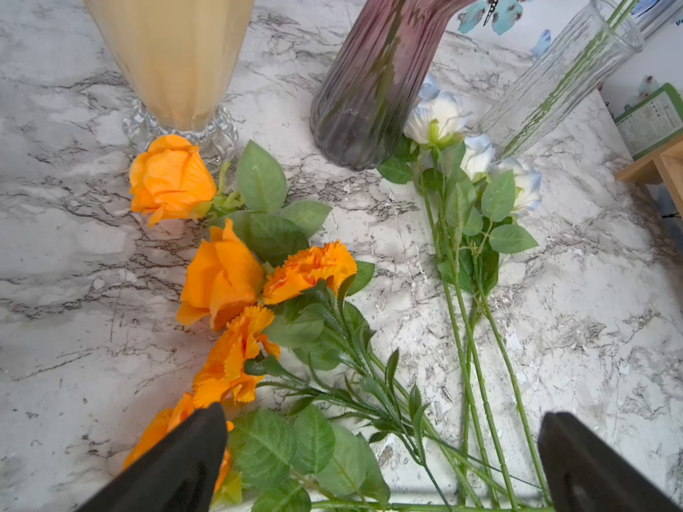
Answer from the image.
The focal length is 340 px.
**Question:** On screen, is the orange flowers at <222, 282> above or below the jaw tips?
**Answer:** above

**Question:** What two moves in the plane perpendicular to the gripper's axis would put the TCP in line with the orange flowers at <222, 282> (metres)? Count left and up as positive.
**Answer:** +0.113, -0.051

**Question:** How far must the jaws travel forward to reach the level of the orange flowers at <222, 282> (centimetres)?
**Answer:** 14.0

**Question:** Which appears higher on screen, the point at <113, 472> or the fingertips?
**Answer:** the fingertips

